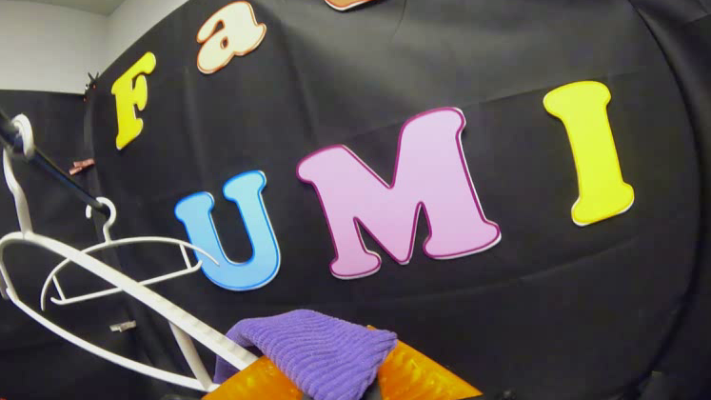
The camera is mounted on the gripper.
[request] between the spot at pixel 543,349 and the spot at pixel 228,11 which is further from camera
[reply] The spot at pixel 228,11.
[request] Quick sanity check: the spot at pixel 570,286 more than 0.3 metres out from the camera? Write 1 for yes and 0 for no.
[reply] 1
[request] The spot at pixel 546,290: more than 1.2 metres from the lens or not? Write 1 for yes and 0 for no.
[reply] 0
